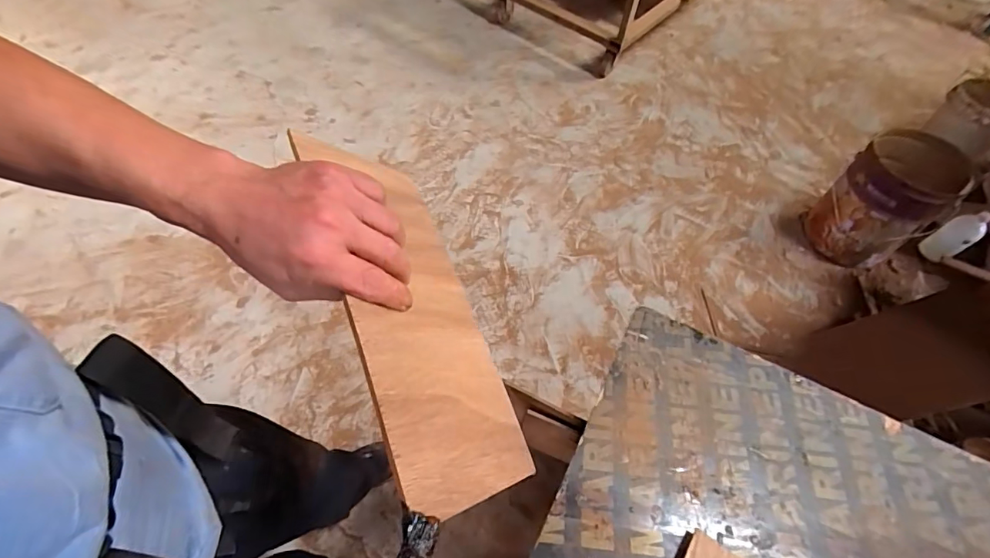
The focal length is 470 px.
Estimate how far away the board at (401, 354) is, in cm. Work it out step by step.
Endpoints: (319, 140), (447, 520)
True span ~ 30.9 cm
Span in the image = sqrt((447 - 319)**2 + (520 - 140)**2) = 401 px
Distance from the camera = focal length * true span / span in the image = 470 * 30.9 / 401 = 36.2 cm
